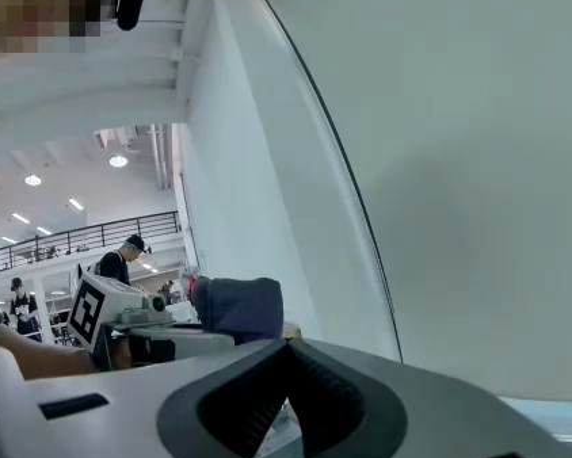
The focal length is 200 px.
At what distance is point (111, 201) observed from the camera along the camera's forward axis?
4767mm

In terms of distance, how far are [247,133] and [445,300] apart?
690 millimetres

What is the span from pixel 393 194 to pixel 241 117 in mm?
513

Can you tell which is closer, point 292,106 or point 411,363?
point 411,363

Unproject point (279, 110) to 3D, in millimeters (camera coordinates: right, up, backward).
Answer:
(-19, 344, -550)

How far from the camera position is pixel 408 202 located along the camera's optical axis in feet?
1.393

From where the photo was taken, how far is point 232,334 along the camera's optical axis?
0.517ft

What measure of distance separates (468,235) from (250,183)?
58.3cm

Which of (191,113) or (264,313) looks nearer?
(264,313)

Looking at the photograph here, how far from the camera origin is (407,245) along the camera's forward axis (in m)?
0.441

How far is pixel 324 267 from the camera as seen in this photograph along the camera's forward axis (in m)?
0.469

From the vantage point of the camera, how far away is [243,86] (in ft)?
1.869

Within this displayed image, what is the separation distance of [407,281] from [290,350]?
46.9 cm

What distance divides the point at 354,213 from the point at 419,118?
28.9cm

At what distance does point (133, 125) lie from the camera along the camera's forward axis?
159.6 centimetres

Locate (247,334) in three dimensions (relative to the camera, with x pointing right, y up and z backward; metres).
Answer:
(-0.032, -0.087, -0.155)

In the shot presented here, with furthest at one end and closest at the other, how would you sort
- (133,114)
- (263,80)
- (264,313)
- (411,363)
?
(133,114)
(263,80)
(411,363)
(264,313)

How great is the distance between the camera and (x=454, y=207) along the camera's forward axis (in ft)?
1.100

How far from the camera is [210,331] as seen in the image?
16.2 cm

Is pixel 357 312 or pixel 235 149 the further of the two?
pixel 235 149

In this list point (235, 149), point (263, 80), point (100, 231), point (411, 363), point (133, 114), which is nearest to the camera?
point (411, 363)

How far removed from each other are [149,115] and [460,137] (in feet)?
7.341

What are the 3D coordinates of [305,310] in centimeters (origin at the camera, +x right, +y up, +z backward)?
(4.7, -19.6, -46.5)
